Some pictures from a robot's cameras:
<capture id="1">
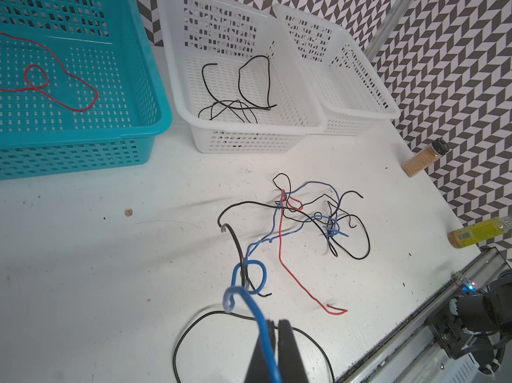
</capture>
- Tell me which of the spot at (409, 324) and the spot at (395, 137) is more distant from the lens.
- The spot at (395, 137)
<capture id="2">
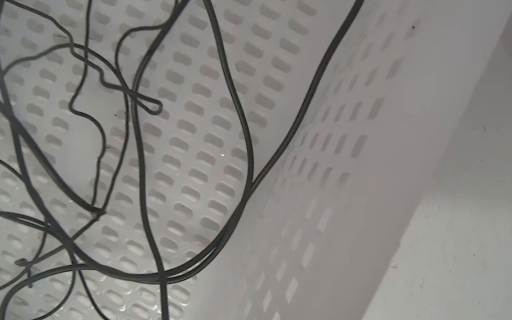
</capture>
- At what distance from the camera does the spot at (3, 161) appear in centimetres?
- 19.1 cm
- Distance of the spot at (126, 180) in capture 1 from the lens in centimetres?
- 35.6 cm
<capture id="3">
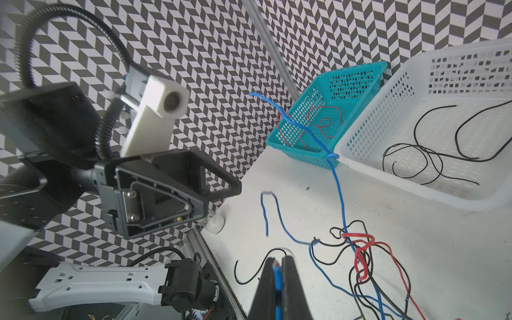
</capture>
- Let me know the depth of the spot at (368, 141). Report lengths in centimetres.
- 45.4 cm
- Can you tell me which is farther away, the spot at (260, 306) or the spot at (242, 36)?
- The spot at (242, 36)
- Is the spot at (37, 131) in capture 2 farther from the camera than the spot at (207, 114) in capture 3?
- No
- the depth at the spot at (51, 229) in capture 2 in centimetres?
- 18.7 cm
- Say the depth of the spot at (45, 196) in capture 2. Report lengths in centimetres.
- 18.8 cm
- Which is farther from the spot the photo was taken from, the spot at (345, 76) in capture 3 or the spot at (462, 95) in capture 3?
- The spot at (345, 76) in capture 3
